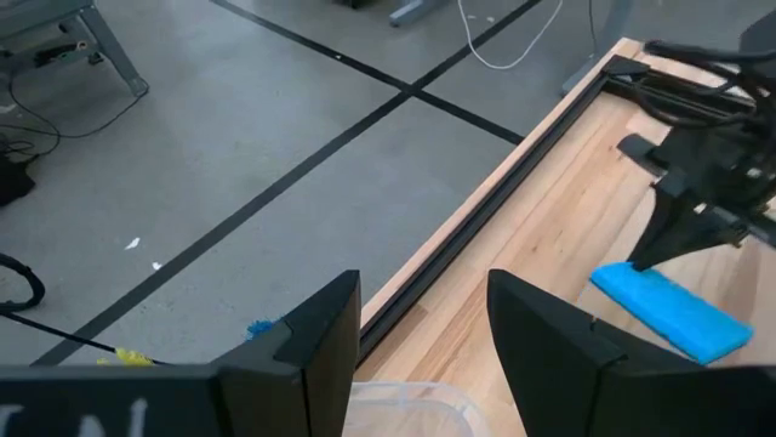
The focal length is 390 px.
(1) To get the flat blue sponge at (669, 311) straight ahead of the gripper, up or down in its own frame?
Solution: Down
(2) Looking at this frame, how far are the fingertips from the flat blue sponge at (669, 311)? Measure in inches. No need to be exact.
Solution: Around 13 inches
